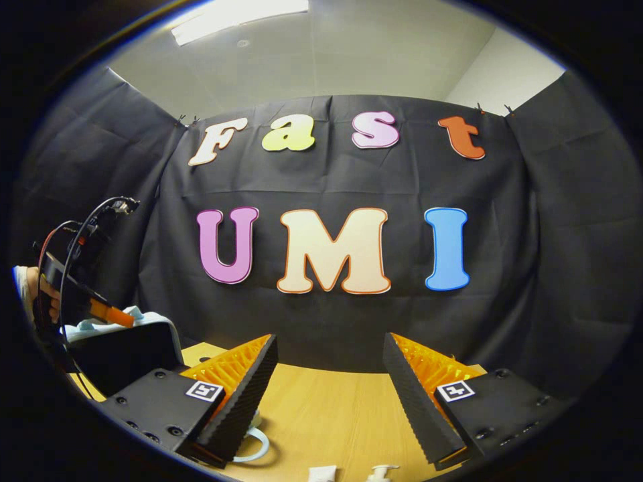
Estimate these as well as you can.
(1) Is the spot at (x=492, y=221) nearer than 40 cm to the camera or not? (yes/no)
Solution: no
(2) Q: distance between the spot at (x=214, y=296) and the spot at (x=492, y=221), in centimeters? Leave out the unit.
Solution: 114.1
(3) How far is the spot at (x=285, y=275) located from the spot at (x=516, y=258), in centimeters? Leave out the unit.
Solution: 87.7
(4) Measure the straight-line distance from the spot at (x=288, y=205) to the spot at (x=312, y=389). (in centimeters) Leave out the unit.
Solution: 73.7
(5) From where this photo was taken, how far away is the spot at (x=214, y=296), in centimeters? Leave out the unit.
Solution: 77.6
